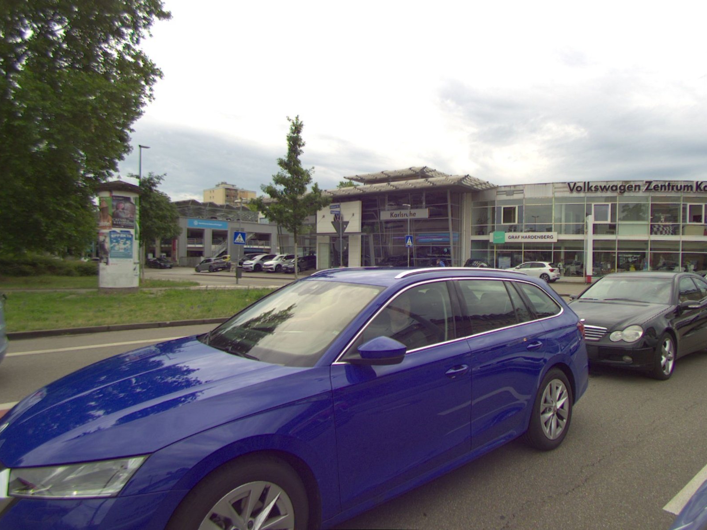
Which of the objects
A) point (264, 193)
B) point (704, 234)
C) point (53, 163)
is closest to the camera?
point (264, 193)

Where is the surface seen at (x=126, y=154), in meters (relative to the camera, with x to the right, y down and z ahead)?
(-13.76, -6.46, 27.19)

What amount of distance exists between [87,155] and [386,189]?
876 inches

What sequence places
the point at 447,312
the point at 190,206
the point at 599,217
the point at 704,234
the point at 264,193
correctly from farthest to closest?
the point at 190,206
the point at 599,217
the point at 704,234
the point at 264,193
the point at 447,312

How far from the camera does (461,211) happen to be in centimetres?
3680

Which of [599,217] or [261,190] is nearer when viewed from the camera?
[261,190]

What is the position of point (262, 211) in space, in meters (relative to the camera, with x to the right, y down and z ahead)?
(-3.31, -1.91, 16.31)

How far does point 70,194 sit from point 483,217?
29808 mm

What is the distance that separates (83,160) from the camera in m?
20.0

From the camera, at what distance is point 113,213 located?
1699cm

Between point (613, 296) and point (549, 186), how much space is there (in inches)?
1091

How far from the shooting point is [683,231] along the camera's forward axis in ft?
100

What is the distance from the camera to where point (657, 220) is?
30.7 m

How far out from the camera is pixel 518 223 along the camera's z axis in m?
35.0

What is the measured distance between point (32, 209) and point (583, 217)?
126 feet

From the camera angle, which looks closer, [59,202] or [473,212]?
[59,202]

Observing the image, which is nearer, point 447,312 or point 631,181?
point 447,312

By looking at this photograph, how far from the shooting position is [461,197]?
36.7 m

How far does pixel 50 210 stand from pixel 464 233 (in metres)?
28.4

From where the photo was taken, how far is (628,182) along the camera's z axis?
31.0 meters

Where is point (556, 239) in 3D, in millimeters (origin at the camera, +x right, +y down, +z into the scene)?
(15302, -1833, 32399)

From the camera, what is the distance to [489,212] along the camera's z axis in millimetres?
36147

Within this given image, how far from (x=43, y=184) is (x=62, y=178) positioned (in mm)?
3363
